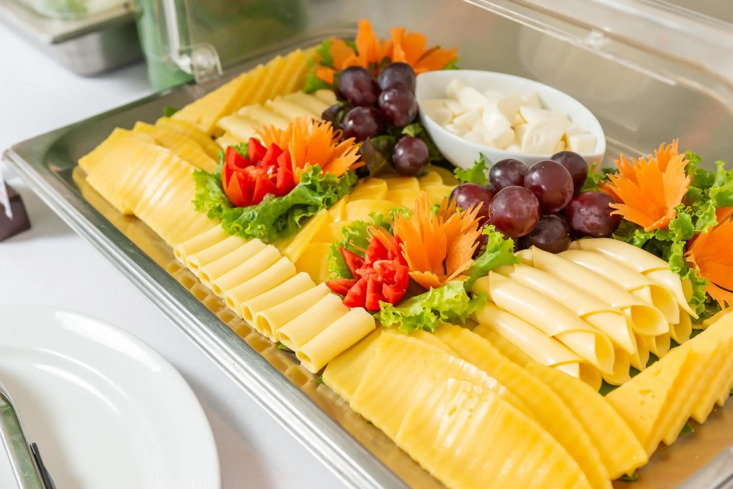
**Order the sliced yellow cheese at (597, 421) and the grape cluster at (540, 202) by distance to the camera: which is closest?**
sliced yellow cheese

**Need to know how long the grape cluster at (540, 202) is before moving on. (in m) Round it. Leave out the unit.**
0.08

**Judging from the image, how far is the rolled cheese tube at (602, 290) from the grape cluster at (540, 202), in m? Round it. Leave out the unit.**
0.05

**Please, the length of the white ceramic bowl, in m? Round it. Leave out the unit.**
0.10

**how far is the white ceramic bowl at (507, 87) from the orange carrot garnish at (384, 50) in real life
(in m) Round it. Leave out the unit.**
0.08

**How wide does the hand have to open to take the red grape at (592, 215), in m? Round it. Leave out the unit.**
0.02

